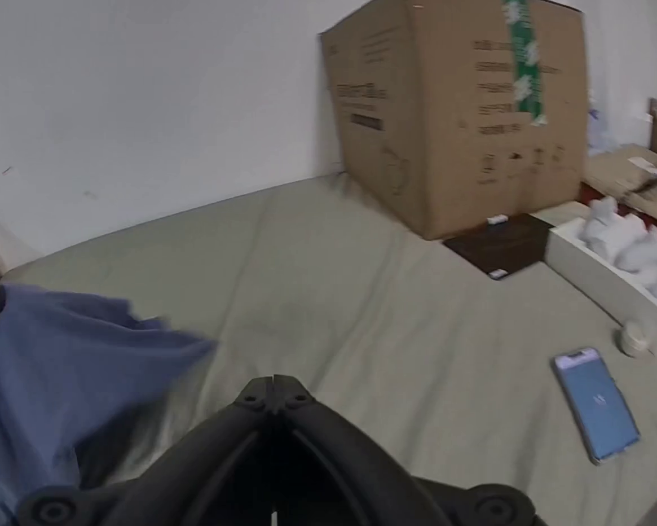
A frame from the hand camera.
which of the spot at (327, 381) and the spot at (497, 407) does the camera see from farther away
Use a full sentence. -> In this photo, of the spot at (327, 381) and the spot at (497, 407), the more distant one is the spot at (327, 381).
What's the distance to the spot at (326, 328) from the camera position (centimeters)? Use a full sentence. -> The distance from the camera to the spot at (326, 328) is 47.2 cm.
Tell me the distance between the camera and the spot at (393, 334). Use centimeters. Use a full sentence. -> In this image, the depth of the spot at (393, 334) is roughly 44.3 cm.
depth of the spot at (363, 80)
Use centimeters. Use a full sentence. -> From where the picture was taken, the spot at (363, 80) is about 72.7 cm away.
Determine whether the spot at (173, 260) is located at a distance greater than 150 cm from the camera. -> Nope
